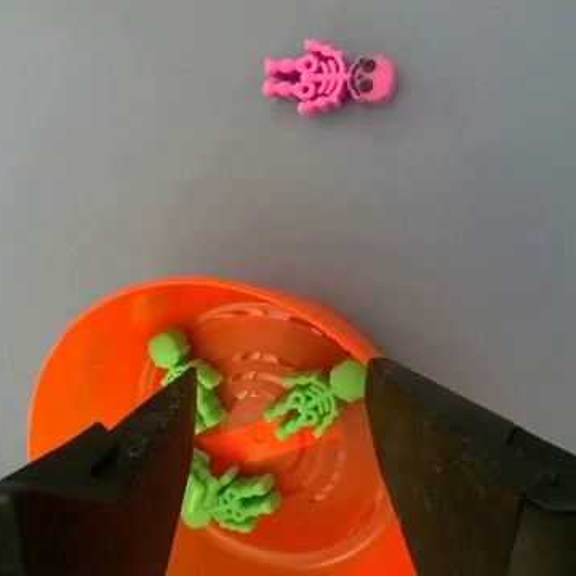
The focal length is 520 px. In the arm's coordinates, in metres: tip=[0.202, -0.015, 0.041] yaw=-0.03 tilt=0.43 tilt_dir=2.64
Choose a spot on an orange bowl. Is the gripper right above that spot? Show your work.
Orange bowl: at (263, 333)
Spot straight below the gripper: (323, 331)
Gap right in the image ~ -0.019 m
Gap up in the image ~ -0.002 m
Image right, in the arm's axes = (cos(yaw), sin(yaw)) = (cos(-0.03), sin(-0.03)) = (1.000, -0.030)
Image up, in the arm's axes = (-sin(yaw), cos(yaw)) = (0.030, 1.000)
Move = gap right * image right + gap up * image up = -0.019 * (1.000, -0.030) + (-0.002) * (0.030, 1.000) = (-0.019, -0.001) m
New position = tip + move = (0.202, -0.015) + (-0.019, -0.001) = (0.183, -0.016) m
Distance to move = sqrt((-0.019)**2 + (-0.001)**2) = 0.019 m
Lined up (within 0.02 m)? 0.019 < 0.02, so yes
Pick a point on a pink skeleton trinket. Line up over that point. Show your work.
Pink skeleton trinket: at (312, 77)
Spot straight below the gripper: (323, 331)
Gap right in the image ~ -0.002 m
Gap up in the image ~ 0.071 m
Image right, in the arm's axes = (cos(yaw), sin(yaw)) = (cos(-0.03), sin(-0.03)) = (1.000, -0.030)
Image up, in the arm's axes = (-sin(yaw), cos(yaw)) = (0.030, 1.000)
Move = gap right * image right + gap up * image up = -0.002 * (1.000, -0.030) + 0.071 * (0.030, 1.000) = (0.000, 0.071) m
New position = tip + move = (0.202, -0.015) + (0.000, 0.071) = (0.202, 0.056) m
Distance to move = sqrt(0.000**2 + 0.071**2) = 0.071 m
Lined up to begin with (within 0.02 m)? 0.071 >= 0.02, so no
